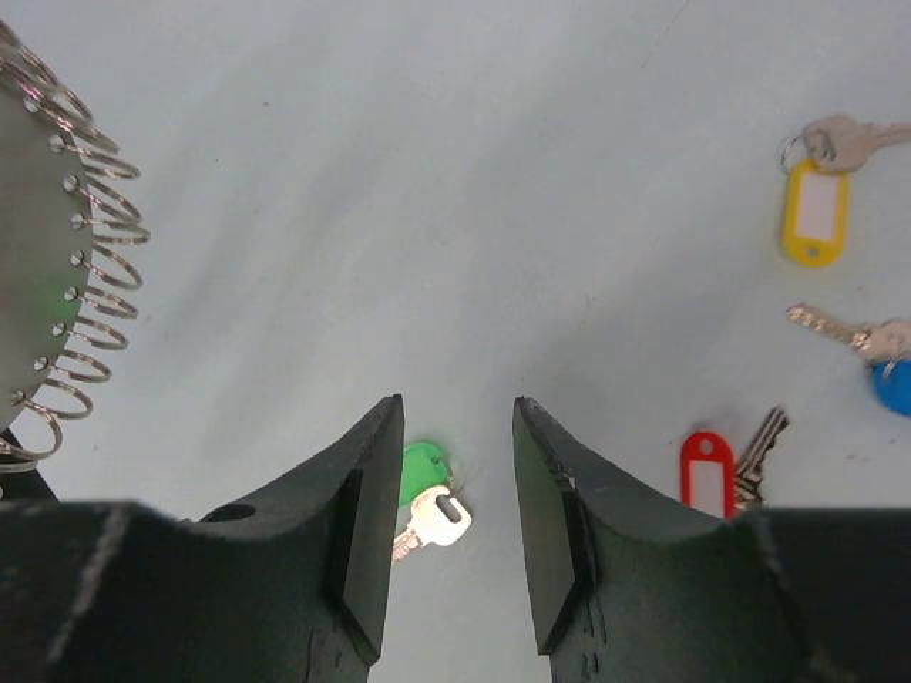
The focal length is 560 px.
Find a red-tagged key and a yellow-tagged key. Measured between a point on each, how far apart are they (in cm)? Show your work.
Red-tagged key: pixel (703, 447), depth ≈ 21.9 cm
Yellow-tagged key: pixel (817, 195), depth ≈ 22.2 cm
Offset in the image plane ≈ 11.2 cm
Depth offset = 22.2 - 21.9 = 0.3 cm
Distance = √(offset in the image plane² + depth offset²) = √(11.2² + 0.3²) = 11.2 cm
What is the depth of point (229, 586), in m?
0.047
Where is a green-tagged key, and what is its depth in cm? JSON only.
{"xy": [424, 470], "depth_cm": 24.4}
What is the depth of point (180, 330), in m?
0.276
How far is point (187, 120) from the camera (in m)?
0.287
